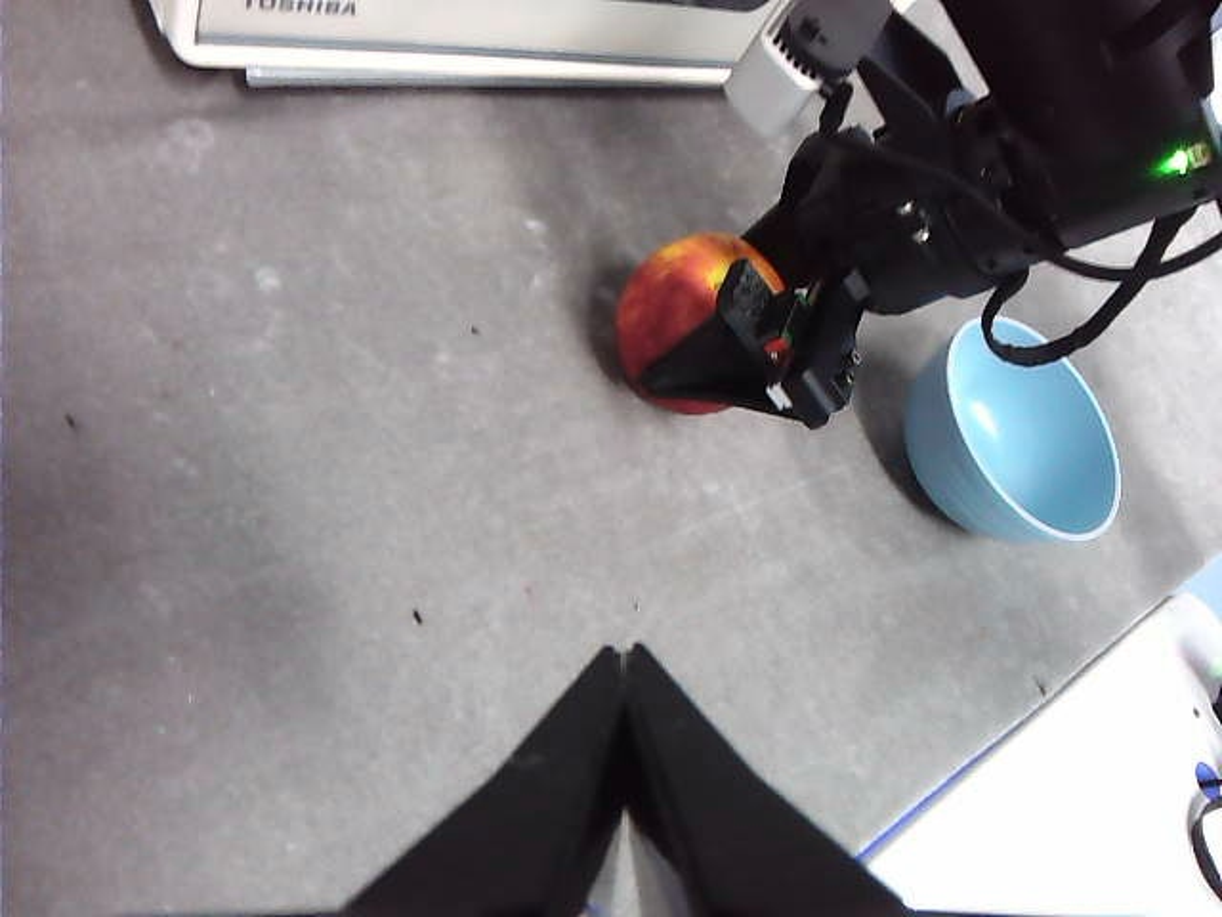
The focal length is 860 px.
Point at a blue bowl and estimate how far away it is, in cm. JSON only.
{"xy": [1012, 430], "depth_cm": 49.5}
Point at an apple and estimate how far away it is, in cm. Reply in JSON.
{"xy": [678, 304], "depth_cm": 35.5}
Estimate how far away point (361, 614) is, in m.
0.30
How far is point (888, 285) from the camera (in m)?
0.34
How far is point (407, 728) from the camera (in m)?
0.29
